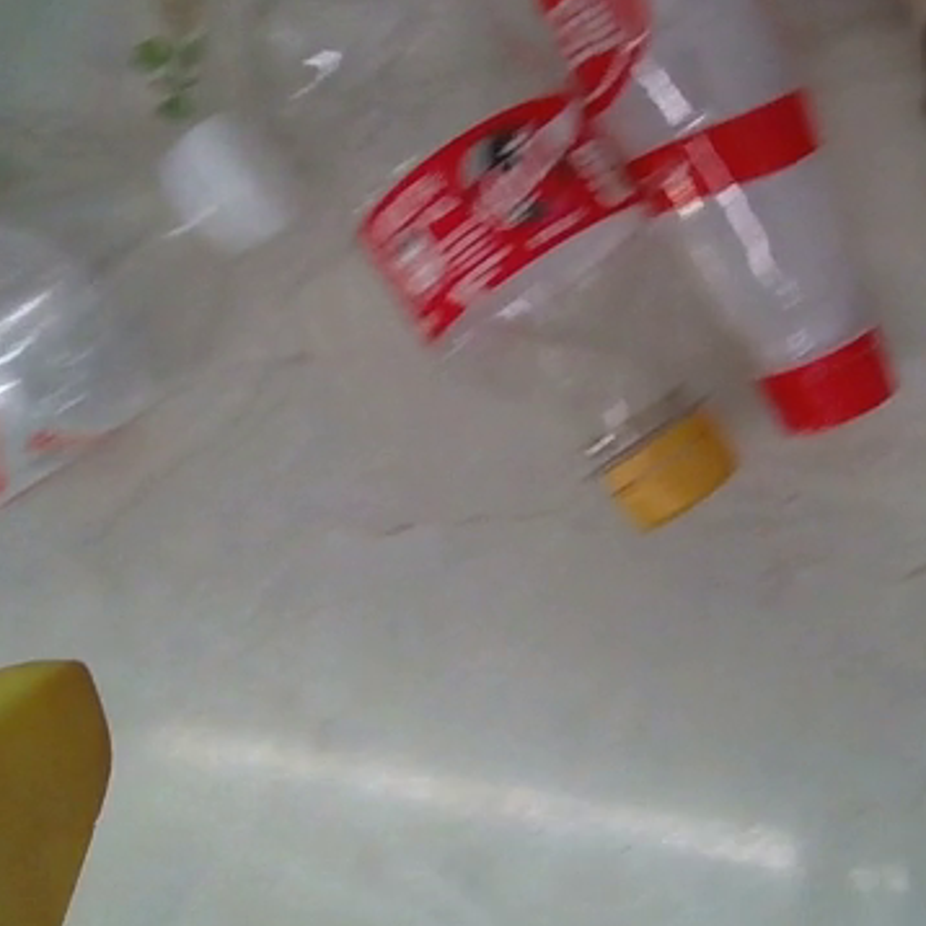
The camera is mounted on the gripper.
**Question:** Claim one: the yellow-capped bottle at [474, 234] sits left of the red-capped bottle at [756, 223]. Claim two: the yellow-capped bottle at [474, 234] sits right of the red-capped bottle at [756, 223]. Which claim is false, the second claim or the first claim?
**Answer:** the second claim

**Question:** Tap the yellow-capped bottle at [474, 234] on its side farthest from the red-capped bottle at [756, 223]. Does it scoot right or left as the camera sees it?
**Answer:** right

